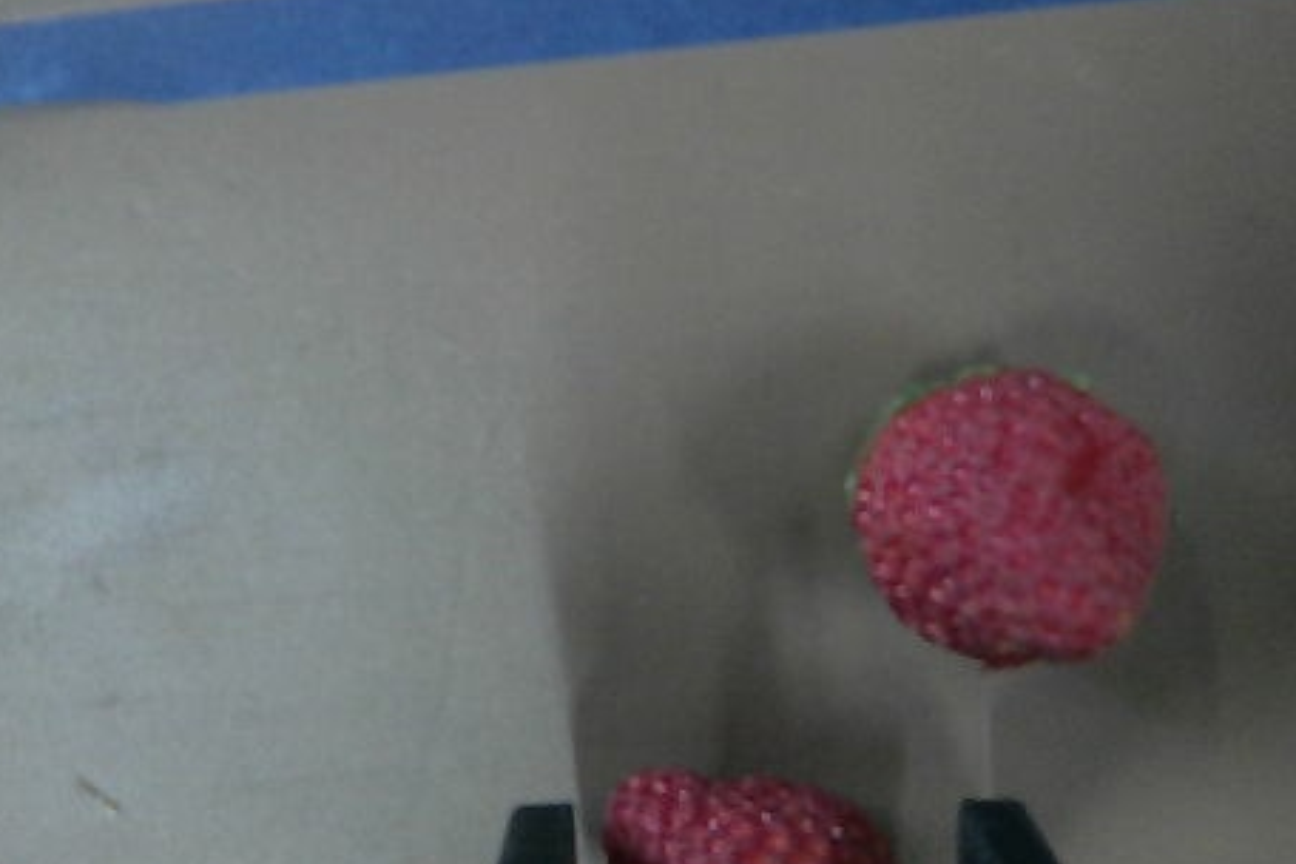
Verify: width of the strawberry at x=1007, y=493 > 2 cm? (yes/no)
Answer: Yes
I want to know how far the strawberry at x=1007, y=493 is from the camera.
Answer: 12.7 cm from the camera.
